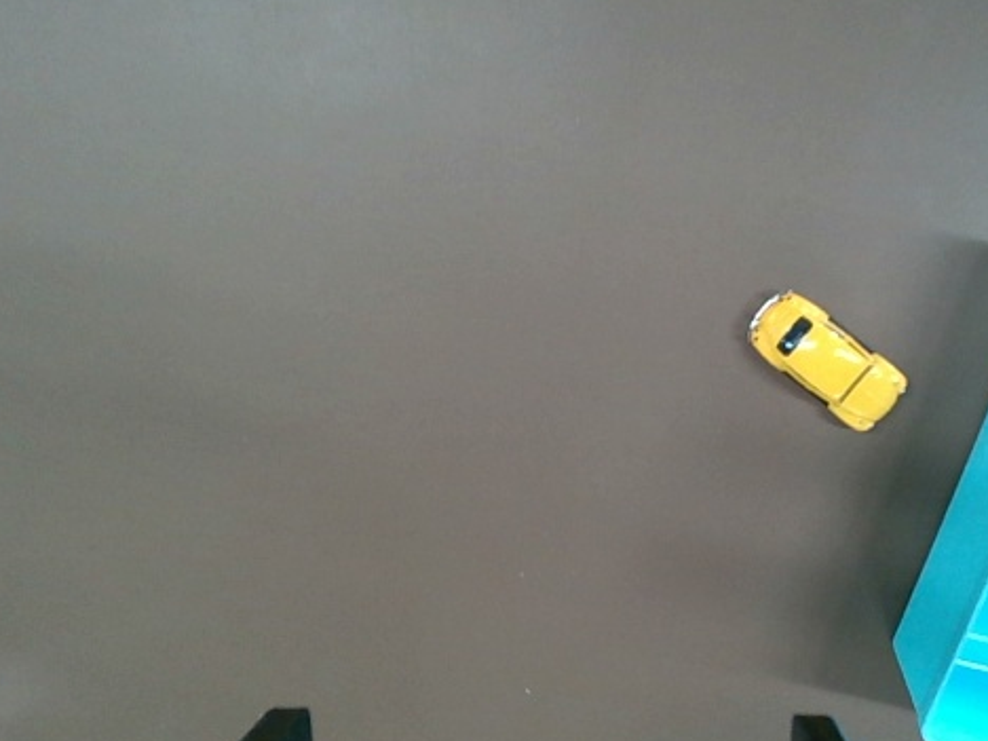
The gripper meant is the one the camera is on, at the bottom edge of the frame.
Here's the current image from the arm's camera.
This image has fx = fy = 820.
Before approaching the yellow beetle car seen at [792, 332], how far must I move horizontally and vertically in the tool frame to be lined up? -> right 126 millimetres and up 84 millimetres
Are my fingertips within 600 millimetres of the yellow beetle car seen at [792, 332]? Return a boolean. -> true
